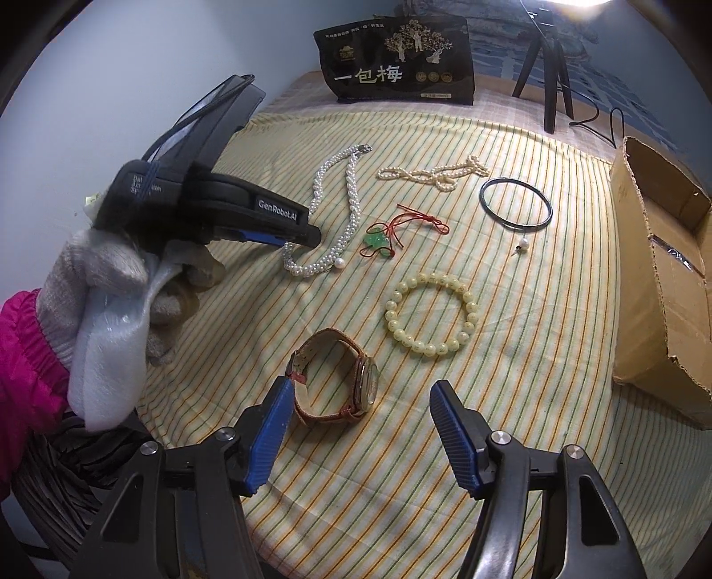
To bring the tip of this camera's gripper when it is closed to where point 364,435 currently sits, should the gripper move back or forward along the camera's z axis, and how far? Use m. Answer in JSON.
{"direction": "forward", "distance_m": 0.027}

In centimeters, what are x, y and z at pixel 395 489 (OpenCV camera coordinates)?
(2.2, 10.7, 13.7)

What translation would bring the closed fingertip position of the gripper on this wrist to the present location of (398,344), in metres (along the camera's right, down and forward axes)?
(0.025, -0.013, 0.048)

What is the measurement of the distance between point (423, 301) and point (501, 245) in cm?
8.0

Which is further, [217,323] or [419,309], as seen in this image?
[217,323]

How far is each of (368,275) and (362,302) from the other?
0.023 m

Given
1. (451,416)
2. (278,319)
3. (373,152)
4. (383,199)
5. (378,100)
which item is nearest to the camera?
(451,416)

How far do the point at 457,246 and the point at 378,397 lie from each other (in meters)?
0.125

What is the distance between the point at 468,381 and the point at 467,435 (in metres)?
0.086

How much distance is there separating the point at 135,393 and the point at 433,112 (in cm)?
44.2

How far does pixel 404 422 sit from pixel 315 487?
0.235 feet

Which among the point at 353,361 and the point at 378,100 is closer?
the point at 353,361

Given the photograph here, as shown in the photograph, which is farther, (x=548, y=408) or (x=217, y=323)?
(x=217, y=323)

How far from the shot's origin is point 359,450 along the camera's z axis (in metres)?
0.152

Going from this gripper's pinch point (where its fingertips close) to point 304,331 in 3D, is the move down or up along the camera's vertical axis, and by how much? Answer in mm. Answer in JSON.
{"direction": "up", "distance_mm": 21}

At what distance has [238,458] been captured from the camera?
0.217 ft

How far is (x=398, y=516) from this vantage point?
0.421 feet

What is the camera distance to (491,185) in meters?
0.216

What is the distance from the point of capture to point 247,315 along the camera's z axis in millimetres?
216

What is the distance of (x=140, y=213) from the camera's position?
88 millimetres

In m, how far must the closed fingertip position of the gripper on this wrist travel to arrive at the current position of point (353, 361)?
0.052

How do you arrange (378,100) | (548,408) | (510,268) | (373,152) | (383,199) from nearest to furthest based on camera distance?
(548,408), (510,268), (383,199), (373,152), (378,100)

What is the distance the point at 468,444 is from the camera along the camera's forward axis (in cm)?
7.2

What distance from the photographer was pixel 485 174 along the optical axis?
0.225 meters

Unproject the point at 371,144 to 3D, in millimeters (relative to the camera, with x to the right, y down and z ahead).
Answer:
(15, -197, 284)

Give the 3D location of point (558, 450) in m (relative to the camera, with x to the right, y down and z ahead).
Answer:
(0.124, 0.087, 0.119)

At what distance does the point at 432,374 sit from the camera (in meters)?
0.163
